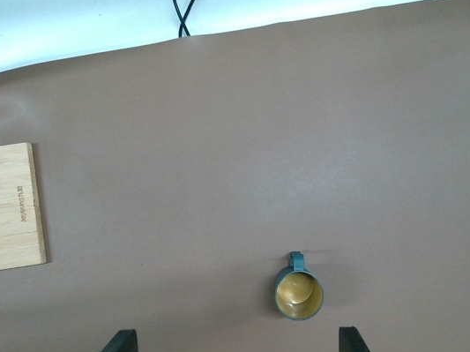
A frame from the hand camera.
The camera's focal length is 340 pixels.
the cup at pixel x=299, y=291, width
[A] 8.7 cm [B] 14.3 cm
A
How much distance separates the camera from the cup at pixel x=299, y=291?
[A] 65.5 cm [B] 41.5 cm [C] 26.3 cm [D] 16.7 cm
A
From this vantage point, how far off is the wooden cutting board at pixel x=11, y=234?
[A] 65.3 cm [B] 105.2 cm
A
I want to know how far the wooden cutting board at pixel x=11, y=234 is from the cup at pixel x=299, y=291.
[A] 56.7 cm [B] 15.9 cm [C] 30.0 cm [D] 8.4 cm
A
